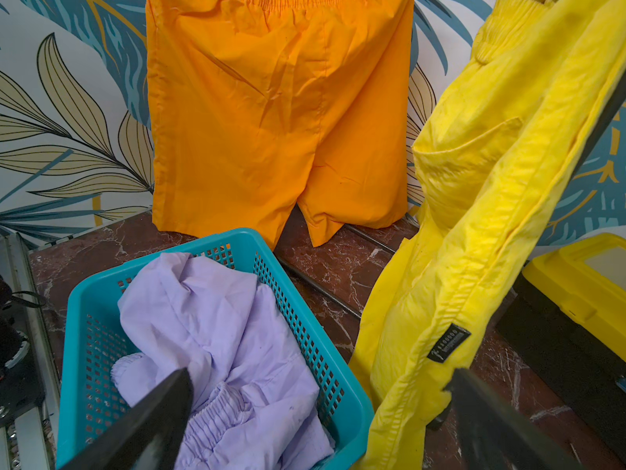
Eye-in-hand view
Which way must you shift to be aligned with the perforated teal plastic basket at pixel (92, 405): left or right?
Left.

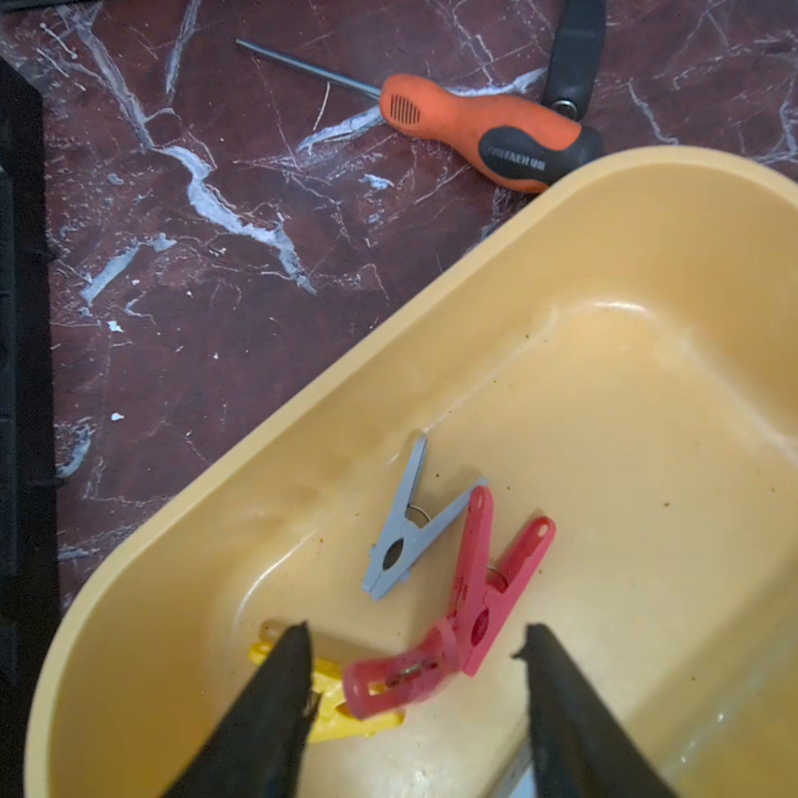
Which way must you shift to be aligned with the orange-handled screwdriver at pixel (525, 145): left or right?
Right.

